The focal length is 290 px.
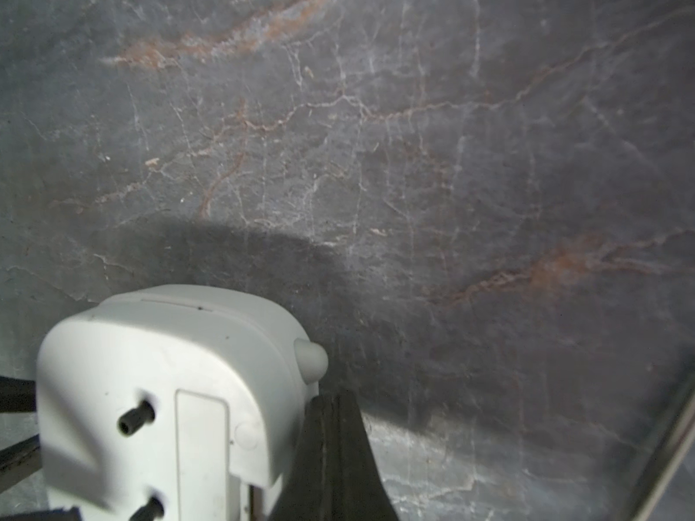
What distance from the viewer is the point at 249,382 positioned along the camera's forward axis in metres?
0.080

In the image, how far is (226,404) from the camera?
0.264 ft

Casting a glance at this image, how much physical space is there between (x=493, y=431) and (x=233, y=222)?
0.116 m

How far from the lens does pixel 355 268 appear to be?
105mm

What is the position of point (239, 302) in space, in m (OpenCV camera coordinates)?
(-0.039, 0.014, 0.104)

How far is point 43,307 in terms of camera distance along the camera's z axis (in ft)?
0.467

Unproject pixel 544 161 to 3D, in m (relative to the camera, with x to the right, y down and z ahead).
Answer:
(0.058, -0.027, 0.089)

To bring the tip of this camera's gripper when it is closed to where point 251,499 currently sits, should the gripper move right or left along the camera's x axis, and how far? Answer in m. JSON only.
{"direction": "left", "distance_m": 0.024}

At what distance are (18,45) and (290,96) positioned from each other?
0.140 meters

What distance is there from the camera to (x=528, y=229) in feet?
0.301

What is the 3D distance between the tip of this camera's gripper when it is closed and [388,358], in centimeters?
2.7

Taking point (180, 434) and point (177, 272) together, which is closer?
point (180, 434)

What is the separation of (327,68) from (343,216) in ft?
0.154

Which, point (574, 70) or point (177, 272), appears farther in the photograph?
point (177, 272)

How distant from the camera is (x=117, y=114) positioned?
117mm

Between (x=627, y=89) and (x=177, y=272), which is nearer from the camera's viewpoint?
(x=627, y=89)

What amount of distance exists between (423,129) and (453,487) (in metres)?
0.117

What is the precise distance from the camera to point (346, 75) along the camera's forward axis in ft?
0.316

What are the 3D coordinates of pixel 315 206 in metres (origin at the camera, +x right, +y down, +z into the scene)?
(-0.012, -0.019, 0.105)

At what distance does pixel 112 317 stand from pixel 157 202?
0.051 metres

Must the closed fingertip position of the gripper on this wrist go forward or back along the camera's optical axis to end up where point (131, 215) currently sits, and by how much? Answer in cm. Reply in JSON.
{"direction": "forward", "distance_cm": 2.6}

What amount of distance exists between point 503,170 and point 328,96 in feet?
0.200

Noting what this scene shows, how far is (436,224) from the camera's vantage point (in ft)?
0.319

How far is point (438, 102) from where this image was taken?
9.2cm

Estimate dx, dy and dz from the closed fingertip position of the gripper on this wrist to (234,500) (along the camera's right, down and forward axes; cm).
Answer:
(-2.8, 1.7, -1.1)
